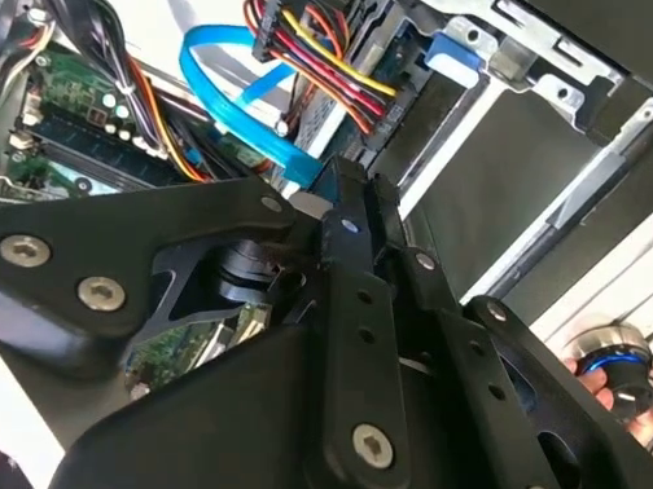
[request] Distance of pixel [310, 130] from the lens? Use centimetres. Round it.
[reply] 20 cm
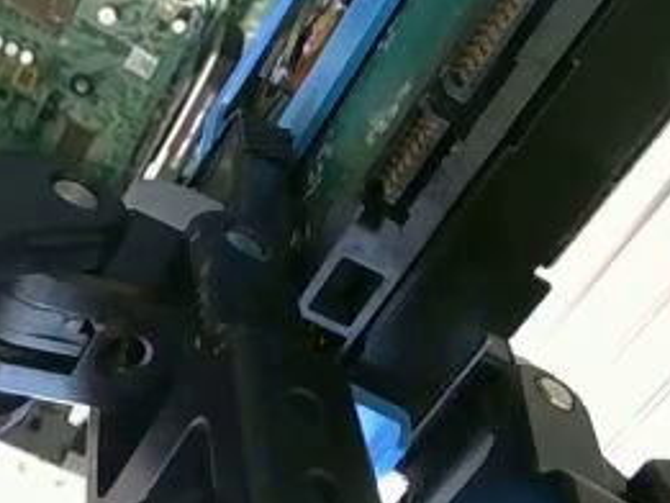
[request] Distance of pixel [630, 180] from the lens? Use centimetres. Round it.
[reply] 51 cm
